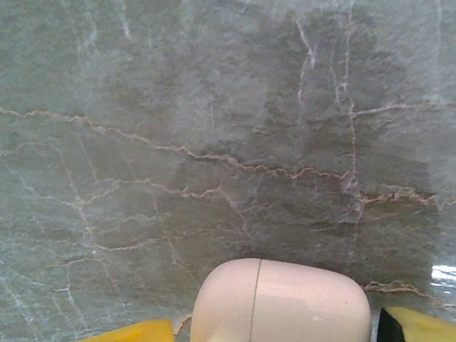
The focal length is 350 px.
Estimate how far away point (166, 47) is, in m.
0.080
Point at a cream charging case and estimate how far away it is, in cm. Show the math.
Pixel: (280, 329)
Endpoints: (191, 334), (369, 334)
Size in the image = 369 - 191 = 178 px
Real size ≈ 4.1 cm
Distance = focal length · real size / size in the image = 350 · 4.1 / 178 = 8.1 cm
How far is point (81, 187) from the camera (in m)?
0.095
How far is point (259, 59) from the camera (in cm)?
7.9
